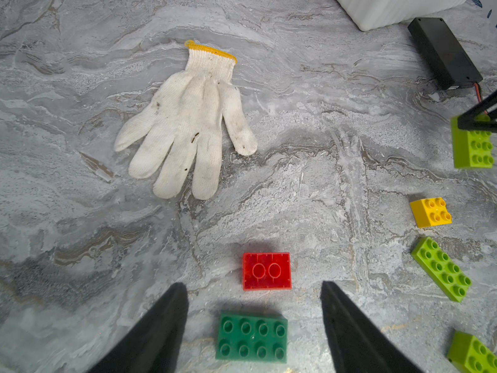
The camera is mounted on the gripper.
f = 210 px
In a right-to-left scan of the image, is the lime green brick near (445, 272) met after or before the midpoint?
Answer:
Before
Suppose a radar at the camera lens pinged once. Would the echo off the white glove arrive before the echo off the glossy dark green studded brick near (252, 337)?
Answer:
No
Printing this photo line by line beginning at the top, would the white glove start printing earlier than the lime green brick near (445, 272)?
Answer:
Yes
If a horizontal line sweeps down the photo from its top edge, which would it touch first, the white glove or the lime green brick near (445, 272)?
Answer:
The white glove
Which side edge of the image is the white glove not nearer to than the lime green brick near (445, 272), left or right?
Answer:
Right
